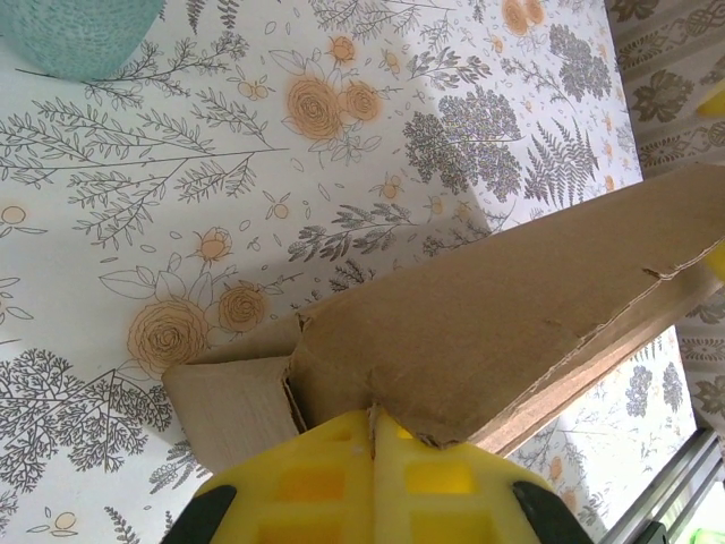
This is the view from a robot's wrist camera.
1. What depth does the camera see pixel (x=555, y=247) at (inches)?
6.0 inches.
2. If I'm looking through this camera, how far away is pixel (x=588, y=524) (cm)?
42.4 centimeters.
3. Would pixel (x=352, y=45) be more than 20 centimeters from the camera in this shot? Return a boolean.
True
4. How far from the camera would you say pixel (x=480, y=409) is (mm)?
84 millimeters.
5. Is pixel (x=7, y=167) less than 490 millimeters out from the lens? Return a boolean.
True
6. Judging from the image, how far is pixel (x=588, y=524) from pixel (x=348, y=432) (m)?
0.460 meters.
